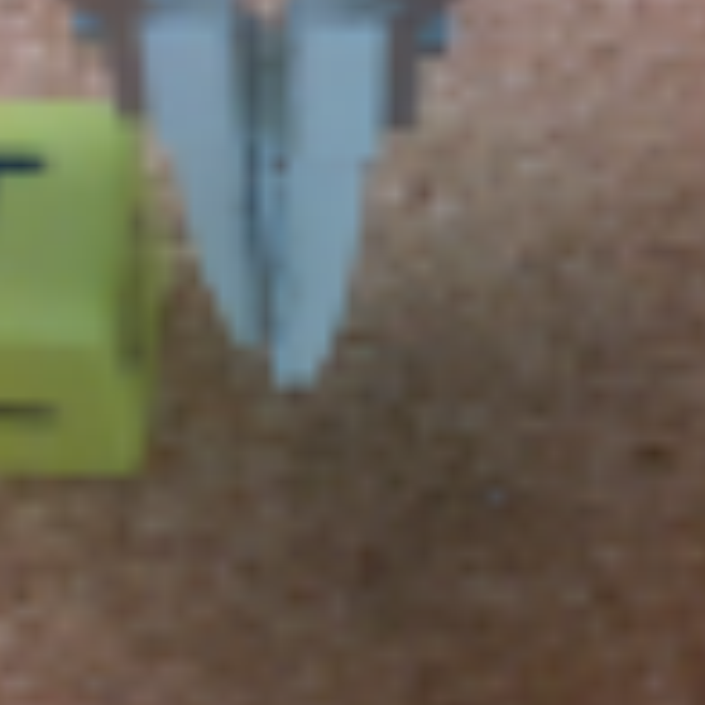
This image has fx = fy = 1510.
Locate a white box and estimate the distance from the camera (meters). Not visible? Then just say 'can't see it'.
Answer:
can't see it
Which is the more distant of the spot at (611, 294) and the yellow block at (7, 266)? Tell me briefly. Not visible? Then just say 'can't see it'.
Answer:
I think the spot at (611, 294).
